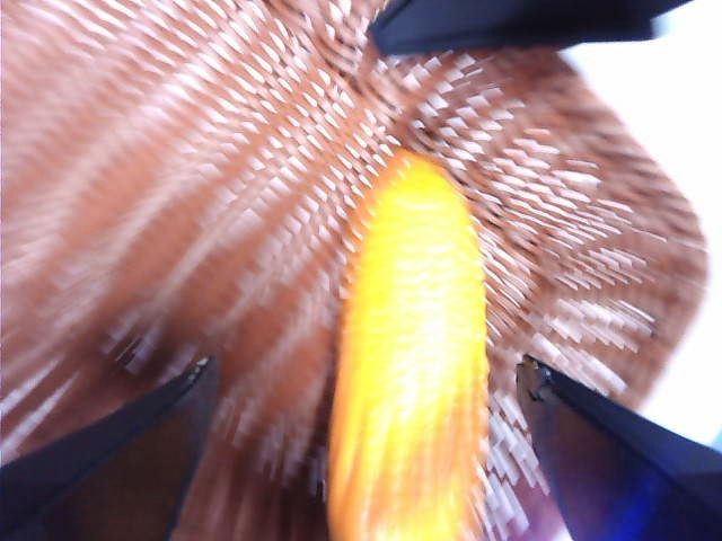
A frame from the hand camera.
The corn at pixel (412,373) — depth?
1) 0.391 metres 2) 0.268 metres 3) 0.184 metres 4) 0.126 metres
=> 4)
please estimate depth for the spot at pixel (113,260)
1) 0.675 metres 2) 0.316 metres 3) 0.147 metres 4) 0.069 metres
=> 3)
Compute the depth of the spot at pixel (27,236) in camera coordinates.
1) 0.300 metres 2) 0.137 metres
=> 2)
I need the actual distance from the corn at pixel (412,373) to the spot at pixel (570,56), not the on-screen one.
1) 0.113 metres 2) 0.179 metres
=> 1)
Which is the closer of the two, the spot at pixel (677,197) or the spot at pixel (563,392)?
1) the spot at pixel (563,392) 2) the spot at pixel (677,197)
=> 1)
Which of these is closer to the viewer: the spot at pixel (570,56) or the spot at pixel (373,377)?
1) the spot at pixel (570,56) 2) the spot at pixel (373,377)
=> 2)
